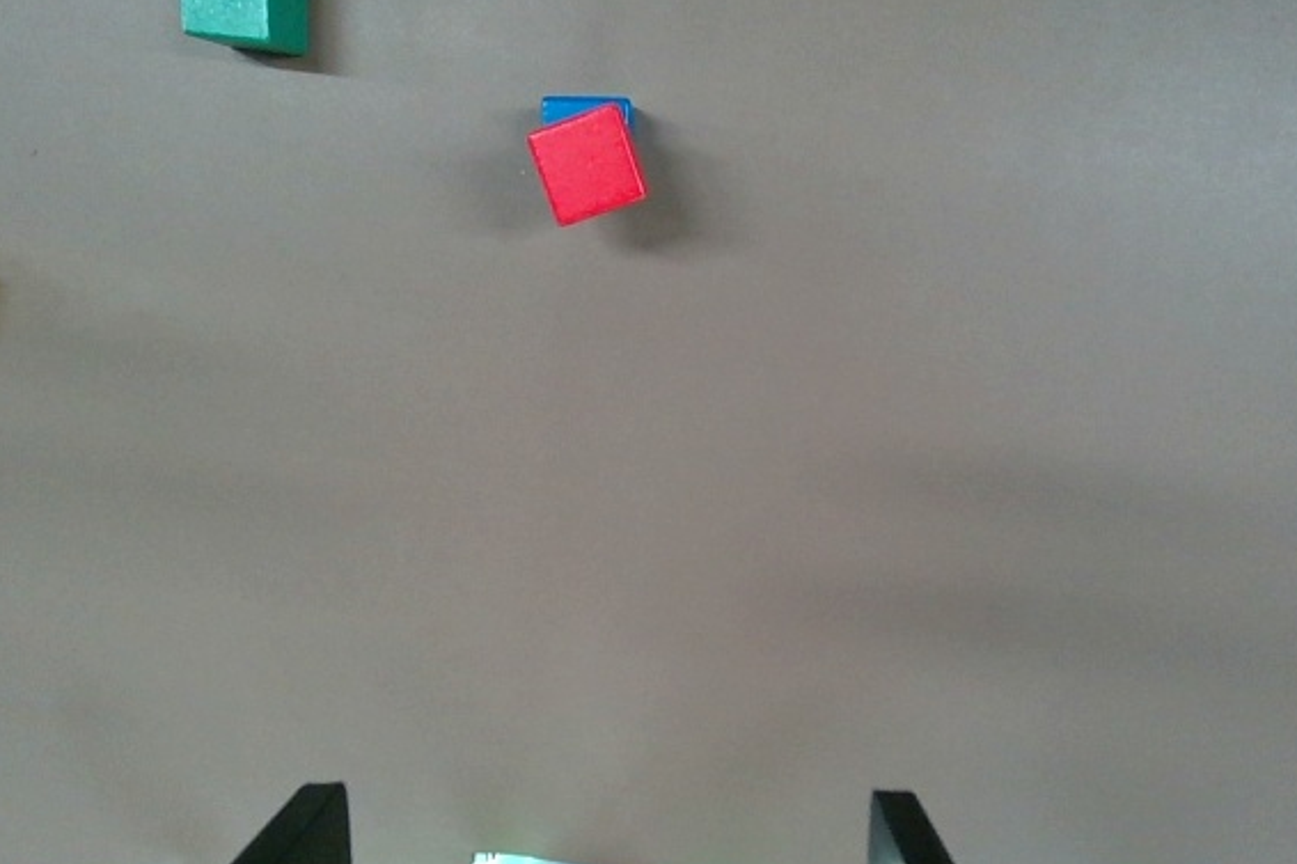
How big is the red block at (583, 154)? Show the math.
Physical size ≈ 5.0 cm
Edge pixels: (571, 118), (605, 213)
Size in pixels = √((605 − 571)² + (213 − 118)²) = 101 px
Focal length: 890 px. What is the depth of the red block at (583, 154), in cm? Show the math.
Depth = focal length × physical size / size in pixels = 890 × 5.0 / 101 = 44.1 cm
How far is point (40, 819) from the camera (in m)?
0.721
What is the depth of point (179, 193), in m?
0.559
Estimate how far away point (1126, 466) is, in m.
0.597
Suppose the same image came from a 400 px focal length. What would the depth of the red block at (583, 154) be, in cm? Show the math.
Depth = focal length × physical size / size in pixels = 400 × 5.0 / 101 = 19.8 cm
